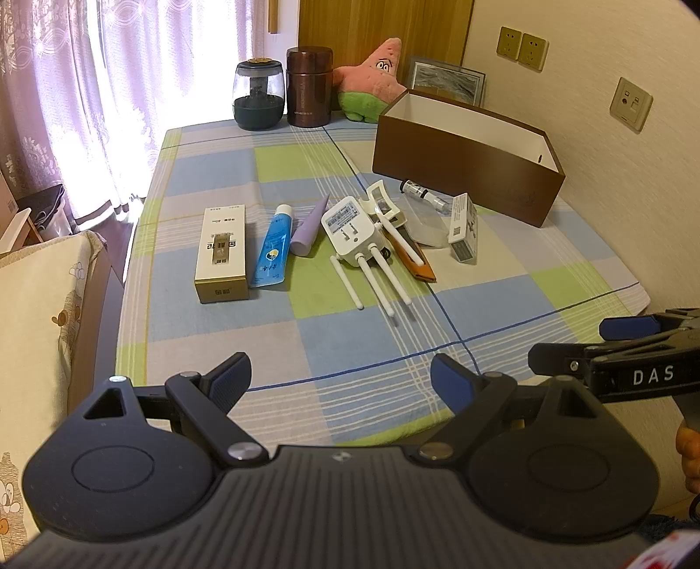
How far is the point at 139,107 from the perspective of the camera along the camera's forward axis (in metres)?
1.253

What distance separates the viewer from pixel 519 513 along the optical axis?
0.038 m

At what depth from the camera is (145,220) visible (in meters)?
0.452

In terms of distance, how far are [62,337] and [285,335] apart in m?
0.666

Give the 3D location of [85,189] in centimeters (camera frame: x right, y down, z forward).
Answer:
(-144.3, -50.1, 138.8)

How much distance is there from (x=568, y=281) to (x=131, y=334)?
623 mm

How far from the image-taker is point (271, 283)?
37.4 centimetres

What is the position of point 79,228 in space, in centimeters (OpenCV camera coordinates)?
(-157.0, -29.7, 149.1)

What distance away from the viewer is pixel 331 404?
0.964 feet

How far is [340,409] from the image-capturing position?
0.291 meters

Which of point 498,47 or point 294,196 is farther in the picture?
point 498,47

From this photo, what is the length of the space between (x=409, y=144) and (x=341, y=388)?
419 mm

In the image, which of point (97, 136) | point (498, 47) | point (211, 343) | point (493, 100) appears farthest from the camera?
point (97, 136)

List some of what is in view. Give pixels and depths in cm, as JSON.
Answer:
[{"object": "small bottle", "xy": [422, 192], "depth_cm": 52.1}, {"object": "pink star plush", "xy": [374, 81], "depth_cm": 67.6}, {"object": "brown canister", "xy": [309, 87], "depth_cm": 65.7}, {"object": "orange utility knife", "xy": [421, 272], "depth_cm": 41.0}, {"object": "white medicine box", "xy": [463, 227], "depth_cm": 42.9}, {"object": "checked tablecloth", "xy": [350, 341], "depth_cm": 34.4}]

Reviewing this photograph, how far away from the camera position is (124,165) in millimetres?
1402

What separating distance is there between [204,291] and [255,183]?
0.263 meters

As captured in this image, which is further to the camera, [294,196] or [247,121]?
[247,121]

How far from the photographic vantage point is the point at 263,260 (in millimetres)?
405
